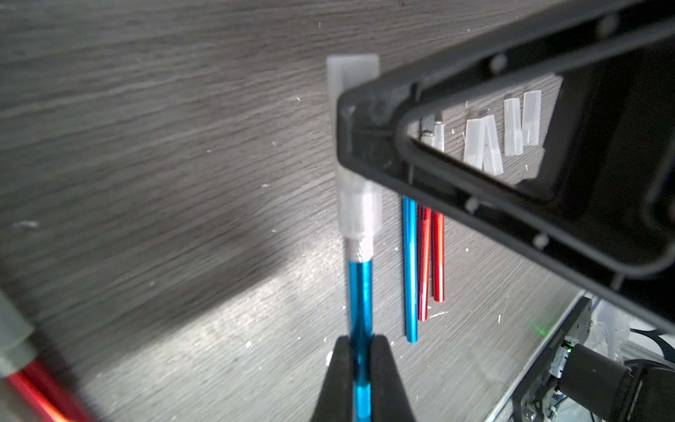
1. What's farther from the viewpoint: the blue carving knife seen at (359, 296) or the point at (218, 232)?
The point at (218, 232) is farther.
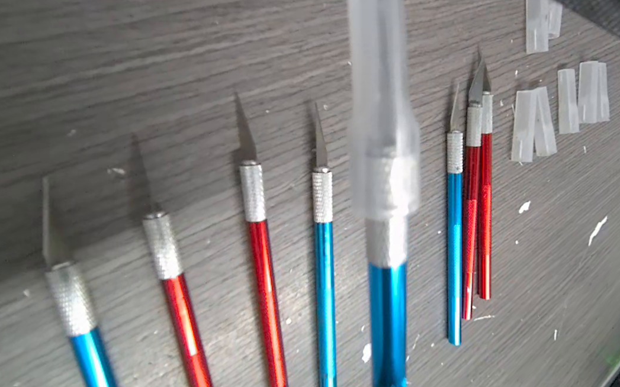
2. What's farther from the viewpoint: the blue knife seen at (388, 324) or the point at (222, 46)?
The point at (222, 46) is farther.
